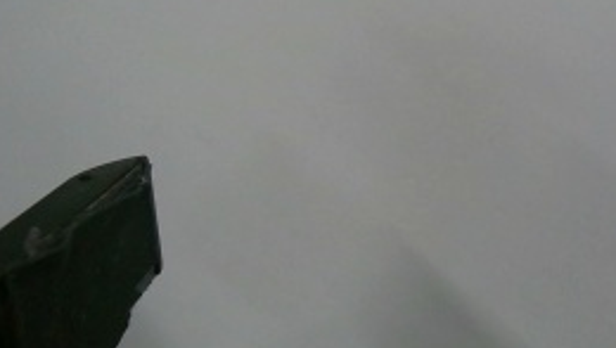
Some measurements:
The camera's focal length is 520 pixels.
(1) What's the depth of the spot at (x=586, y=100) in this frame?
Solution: 180 mm.
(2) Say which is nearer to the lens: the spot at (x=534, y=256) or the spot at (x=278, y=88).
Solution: The spot at (x=534, y=256).
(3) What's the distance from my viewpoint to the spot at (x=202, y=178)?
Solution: 180 mm.
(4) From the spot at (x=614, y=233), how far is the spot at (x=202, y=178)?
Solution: 137 mm.
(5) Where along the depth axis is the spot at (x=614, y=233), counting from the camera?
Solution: 158 mm.
